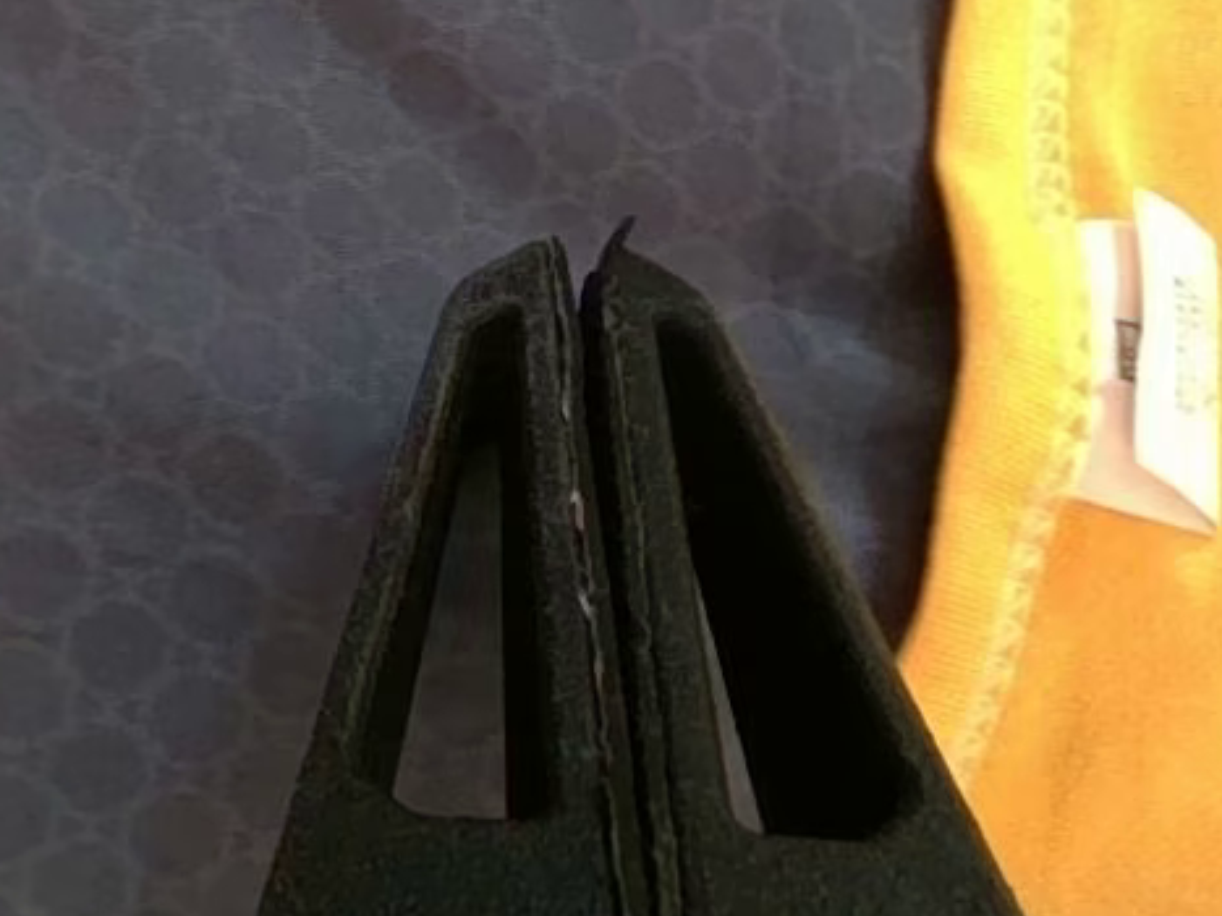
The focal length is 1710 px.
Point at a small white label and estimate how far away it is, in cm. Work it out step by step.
Location: (1147, 477)
Opposite edges: (1146, 192), (1146, 516)
Apparent span = 516 - 192 = 324 px
True span ≈ 2.8 cm
Distance = focal length · true span / apparent span = 1710 · 2.8 / 324 = 14.8 cm
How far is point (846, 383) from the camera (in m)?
0.145
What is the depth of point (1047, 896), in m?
0.136
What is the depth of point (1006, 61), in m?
0.146
